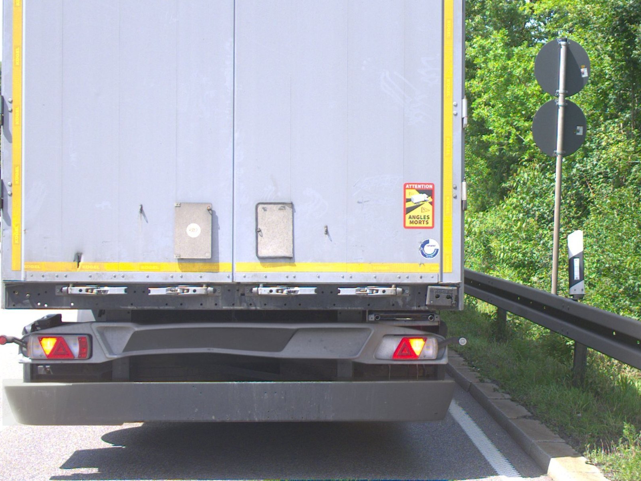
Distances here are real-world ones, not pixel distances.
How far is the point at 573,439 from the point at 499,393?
7.21ft

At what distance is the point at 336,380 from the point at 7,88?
9.18 ft

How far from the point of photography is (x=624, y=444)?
8549 millimetres

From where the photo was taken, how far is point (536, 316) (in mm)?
12769

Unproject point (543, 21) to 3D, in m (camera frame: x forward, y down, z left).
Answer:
(30.38, -4.82, -4.94)

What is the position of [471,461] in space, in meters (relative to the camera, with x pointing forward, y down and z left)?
(8.33, 1.33, -0.92)

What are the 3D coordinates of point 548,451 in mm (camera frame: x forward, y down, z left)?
(7819, 1195, -1297)

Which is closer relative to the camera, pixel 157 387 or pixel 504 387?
pixel 157 387

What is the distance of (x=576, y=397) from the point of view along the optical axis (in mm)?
10085

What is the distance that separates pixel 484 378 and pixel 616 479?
4439 millimetres

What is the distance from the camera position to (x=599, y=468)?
7658 mm

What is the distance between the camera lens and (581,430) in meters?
9.04

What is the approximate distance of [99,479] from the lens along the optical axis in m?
7.84

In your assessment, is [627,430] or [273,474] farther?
[627,430]

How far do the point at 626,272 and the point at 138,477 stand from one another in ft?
28.2

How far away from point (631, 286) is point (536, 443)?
7.20m

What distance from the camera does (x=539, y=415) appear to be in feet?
32.1

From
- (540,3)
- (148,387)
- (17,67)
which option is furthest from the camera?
(540,3)

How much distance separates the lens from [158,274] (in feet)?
24.5

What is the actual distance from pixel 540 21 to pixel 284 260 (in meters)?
23.6

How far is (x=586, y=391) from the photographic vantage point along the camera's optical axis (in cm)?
1077

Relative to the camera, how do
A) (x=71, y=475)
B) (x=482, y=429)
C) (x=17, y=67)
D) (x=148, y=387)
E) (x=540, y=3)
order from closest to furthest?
(x=17, y=67)
(x=71, y=475)
(x=148, y=387)
(x=482, y=429)
(x=540, y=3)

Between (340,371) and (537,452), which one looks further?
(537,452)
